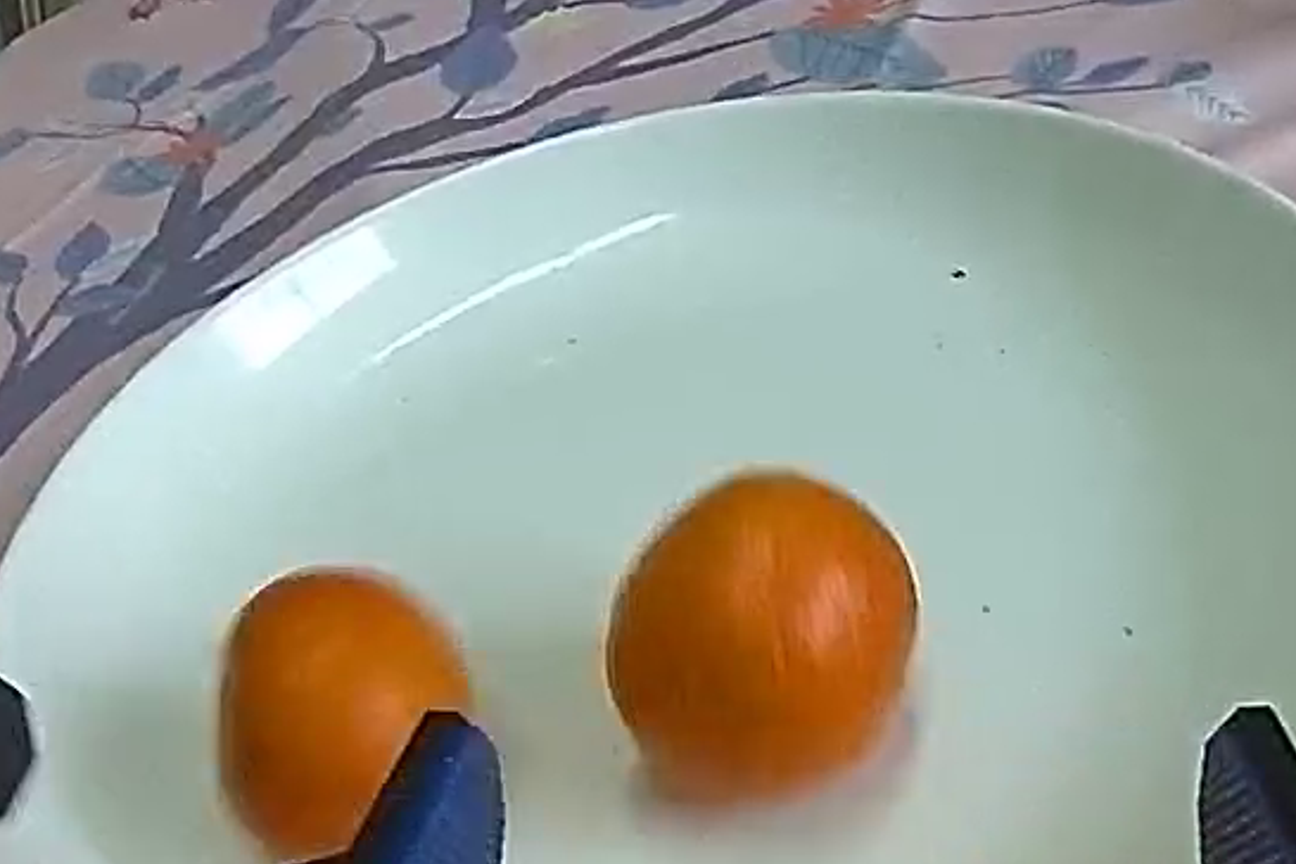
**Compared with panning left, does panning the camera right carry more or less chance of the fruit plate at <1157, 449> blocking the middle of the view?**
More.

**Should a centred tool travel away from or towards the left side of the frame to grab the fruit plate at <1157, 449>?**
Away from.

